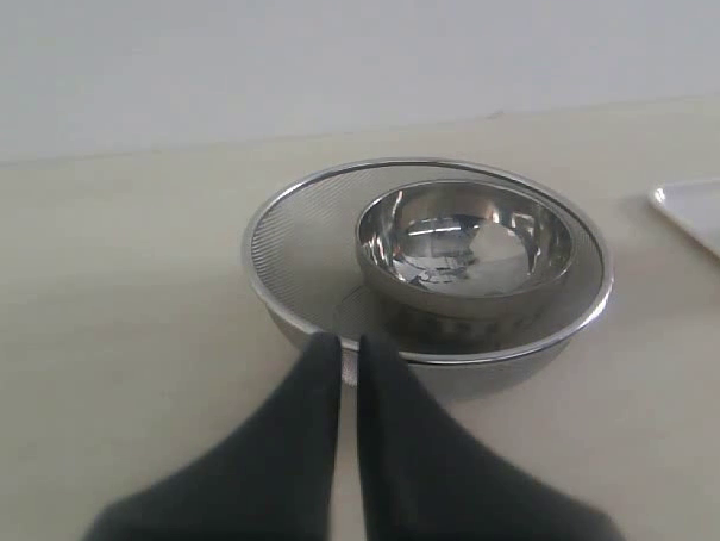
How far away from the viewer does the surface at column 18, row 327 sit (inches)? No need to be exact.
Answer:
Roughly 15 in
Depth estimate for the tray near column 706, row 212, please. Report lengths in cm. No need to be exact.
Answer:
Roughly 51 cm
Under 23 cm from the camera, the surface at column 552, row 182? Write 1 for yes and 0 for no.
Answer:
0
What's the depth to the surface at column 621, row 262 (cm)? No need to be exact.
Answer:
Roughly 45 cm
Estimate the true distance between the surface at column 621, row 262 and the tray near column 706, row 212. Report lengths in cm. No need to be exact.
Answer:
Roughly 13 cm
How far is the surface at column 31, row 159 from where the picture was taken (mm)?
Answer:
Roughly 575 mm
